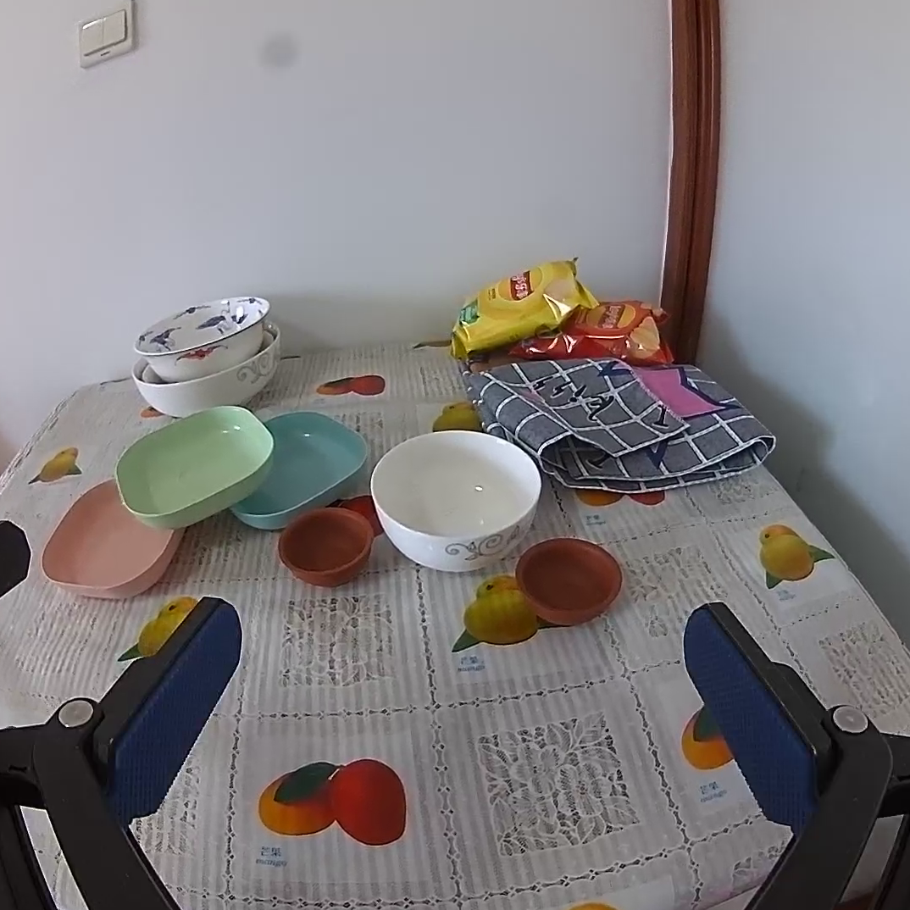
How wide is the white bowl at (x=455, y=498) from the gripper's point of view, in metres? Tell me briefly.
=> The true width of the white bowl at (x=455, y=498) is 0.118m.
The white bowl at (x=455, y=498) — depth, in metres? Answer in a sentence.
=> From the lens, the white bowl at (x=455, y=498) is about 0.419m away.
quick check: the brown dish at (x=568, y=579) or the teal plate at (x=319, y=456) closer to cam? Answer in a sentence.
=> Looking at the brown dish at (x=568, y=579) and the teal plate at (x=319, y=456), what sits nearer the lens is the brown dish.
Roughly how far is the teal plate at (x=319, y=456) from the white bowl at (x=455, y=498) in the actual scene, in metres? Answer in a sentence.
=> As the crow flies, the teal plate at (x=319, y=456) to the white bowl at (x=455, y=498) is 0.158m.
